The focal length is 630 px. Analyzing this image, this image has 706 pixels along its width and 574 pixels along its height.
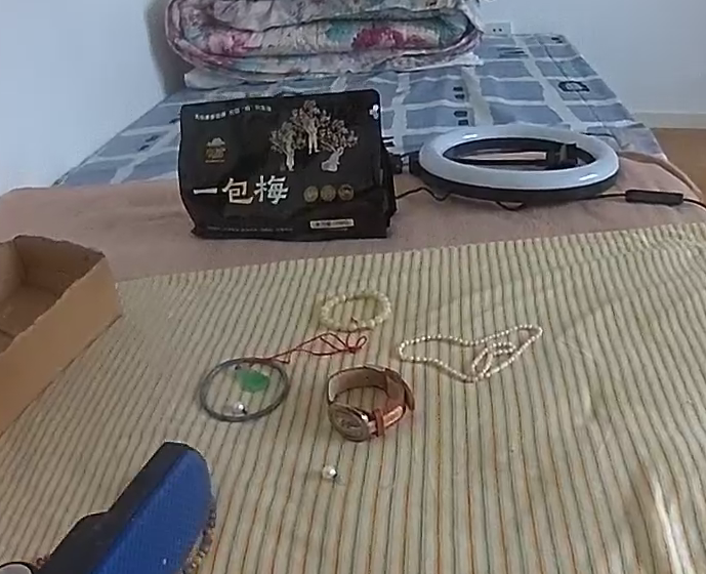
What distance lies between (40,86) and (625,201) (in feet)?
3.14

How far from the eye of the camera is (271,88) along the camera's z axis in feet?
4.43

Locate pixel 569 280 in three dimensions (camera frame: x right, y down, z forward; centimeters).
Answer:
(19.4, -0.5, 54.6)

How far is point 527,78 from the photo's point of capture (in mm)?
1252

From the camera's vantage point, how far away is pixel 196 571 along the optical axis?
345mm

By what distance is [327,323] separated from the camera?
1.770ft

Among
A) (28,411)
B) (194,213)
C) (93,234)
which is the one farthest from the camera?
(93,234)

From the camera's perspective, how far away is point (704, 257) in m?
0.55

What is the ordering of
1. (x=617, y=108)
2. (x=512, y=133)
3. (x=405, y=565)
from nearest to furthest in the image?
1. (x=405, y=565)
2. (x=512, y=133)
3. (x=617, y=108)

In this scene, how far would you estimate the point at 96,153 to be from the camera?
1142mm

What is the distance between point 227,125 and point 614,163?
1.501 feet

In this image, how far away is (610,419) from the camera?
40.3 centimetres

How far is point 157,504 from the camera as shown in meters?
0.10

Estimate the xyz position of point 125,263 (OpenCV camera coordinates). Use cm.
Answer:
(-26.0, -2.4, 68.6)

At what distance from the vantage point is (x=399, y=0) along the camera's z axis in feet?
4.20

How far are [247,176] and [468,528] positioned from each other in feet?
1.51

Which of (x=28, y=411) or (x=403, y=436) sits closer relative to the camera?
(x=403, y=436)

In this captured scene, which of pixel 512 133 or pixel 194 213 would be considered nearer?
pixel 194 213

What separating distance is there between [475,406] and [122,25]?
1185 millimetres

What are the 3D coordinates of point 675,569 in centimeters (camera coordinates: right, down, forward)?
(17.2, 16.1, 29.2)

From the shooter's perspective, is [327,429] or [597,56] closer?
[327,429]

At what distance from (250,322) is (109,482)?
19.9cm

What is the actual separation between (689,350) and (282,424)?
31.7 cm
